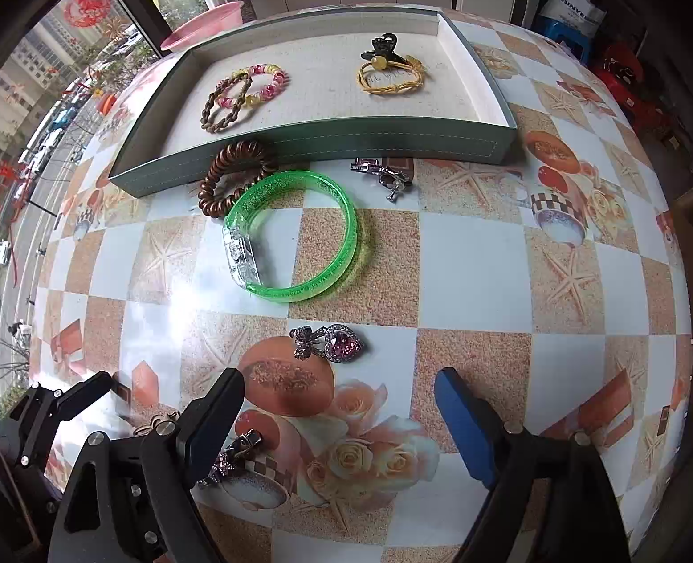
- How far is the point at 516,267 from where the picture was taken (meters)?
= 0.132
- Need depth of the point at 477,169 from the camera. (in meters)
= 0.151
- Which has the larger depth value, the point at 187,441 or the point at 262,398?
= point at 262,398
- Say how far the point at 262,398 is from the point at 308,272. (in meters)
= 0.071
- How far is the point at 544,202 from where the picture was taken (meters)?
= 0.140
